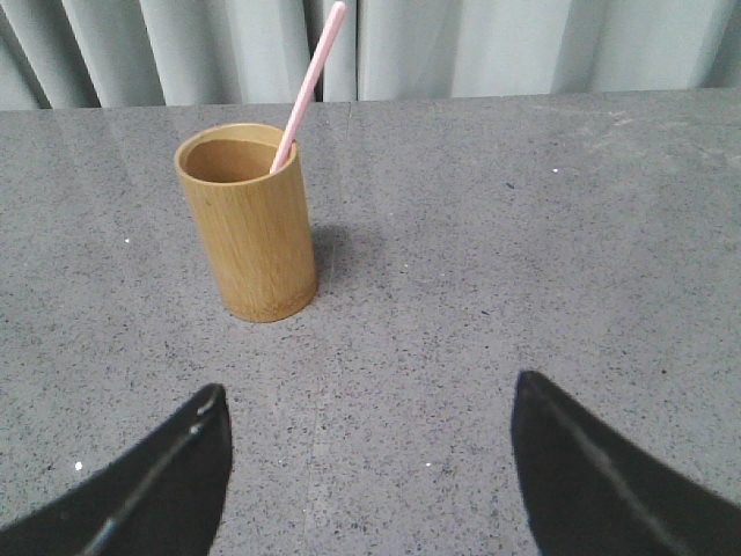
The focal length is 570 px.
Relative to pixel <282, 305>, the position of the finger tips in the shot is lower.
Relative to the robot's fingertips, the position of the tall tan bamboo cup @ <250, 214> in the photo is higher.
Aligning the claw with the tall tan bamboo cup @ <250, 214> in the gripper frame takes 7.9 centimetres to the left and 2.8 centimetres down.
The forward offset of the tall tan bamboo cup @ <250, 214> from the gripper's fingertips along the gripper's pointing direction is 25.6 centimetres.
